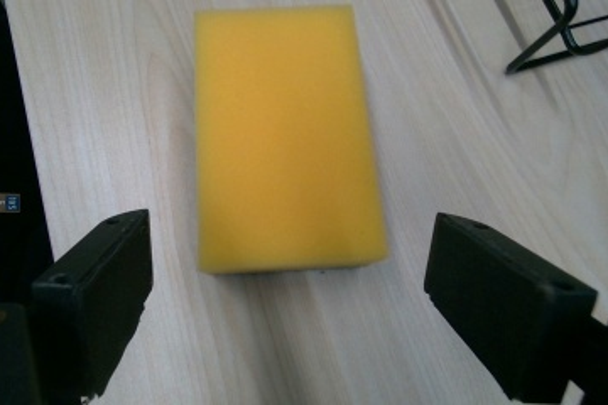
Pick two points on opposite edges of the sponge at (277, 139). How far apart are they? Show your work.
Physical size ~ 6.7 cm
Endpoints: (198, 142), (371, 136)
Size in the image = sqrt((371 - 198)**2 + (142 - 136)**2) = 173 px
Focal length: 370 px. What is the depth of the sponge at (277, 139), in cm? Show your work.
Depth = focal length * physical size / size in the image = 370 * 6.7 / 173 = 14.3 cm
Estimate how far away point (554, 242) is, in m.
0.168
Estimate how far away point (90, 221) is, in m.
0.169
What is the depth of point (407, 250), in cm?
16.8
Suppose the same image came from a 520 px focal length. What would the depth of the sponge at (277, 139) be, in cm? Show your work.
Depth = focal length * physical size / size in the image = 520 * 6.7 / 173 = 20.1 cm
